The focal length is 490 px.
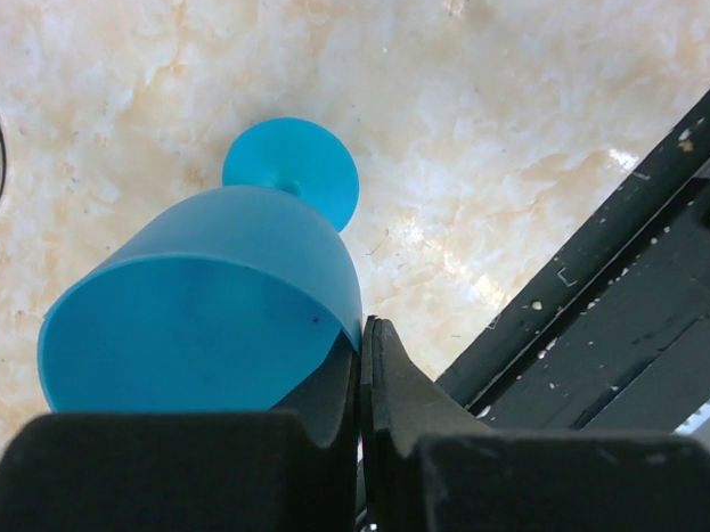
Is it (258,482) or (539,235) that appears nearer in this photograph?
(258,482)

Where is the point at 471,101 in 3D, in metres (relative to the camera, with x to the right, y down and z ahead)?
(0.068, -0.096, 0.285)

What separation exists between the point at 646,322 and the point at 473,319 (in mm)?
114

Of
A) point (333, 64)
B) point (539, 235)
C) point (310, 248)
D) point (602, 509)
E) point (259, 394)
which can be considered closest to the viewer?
point (602, 509)

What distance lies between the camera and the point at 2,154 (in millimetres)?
299

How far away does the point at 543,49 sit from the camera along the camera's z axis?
10.83 inches

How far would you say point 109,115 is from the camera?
11.52 inches

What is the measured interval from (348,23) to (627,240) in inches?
8.86

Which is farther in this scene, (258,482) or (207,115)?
(207,115)

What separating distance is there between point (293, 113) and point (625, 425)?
0.922 feet

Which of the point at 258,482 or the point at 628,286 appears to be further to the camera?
the point at 628,286

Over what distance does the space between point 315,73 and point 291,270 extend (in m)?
0.193

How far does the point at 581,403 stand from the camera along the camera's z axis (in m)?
0.336

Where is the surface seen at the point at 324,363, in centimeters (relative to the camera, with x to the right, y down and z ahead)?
(-0.7, 2.1, 10.8)

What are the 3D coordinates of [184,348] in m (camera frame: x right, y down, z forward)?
(-0.061, 0.029, 0.178)

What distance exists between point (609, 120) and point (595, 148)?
0.018 meters

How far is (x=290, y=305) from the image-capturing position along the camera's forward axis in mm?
201

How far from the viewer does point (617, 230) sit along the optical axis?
1.046 ft

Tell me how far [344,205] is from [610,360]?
0.210m

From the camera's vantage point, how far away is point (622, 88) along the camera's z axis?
0.280m

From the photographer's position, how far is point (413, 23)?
27.3cm

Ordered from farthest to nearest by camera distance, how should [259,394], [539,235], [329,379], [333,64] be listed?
[539,235]
[333,64]
[259,394]
[329,379]

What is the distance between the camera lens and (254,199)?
156 millimetres
